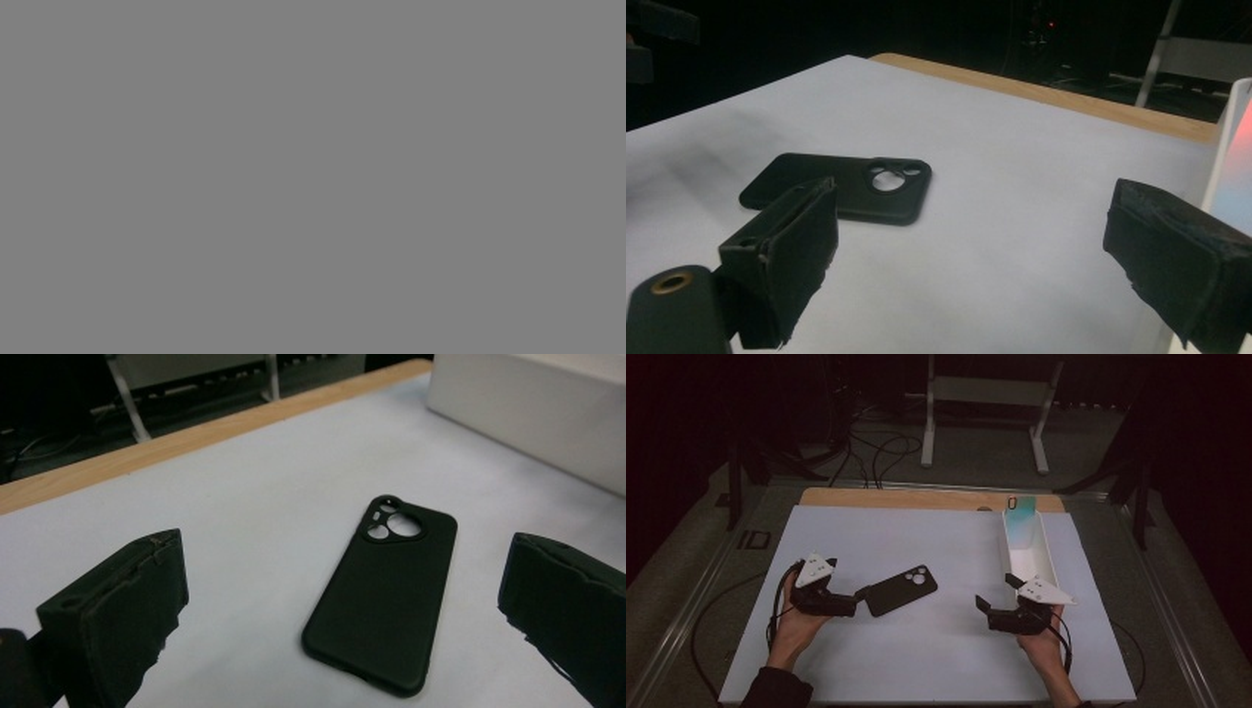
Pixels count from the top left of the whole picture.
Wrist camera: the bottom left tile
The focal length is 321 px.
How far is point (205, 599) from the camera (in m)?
0.229
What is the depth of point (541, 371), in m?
0.310
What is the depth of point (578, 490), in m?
0.319
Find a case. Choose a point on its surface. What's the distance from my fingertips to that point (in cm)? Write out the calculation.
Where the fingertips would meet: pixel (342, 549), depth ≈ 11.2 cm
Case: pixel (387, 592), depth ≈ 22.2 cm
Forward = object depth − fingertip depth = 22.2 − 11.2 = 11.0 cm
Right of the fingertips ≈ 4.2 cm
Down from the fingertips ≈ 3.6 cm
Distance = √(forward² + right² + down²) = √(11.0² + 4.2² + 3.6²) = 12.3 cm
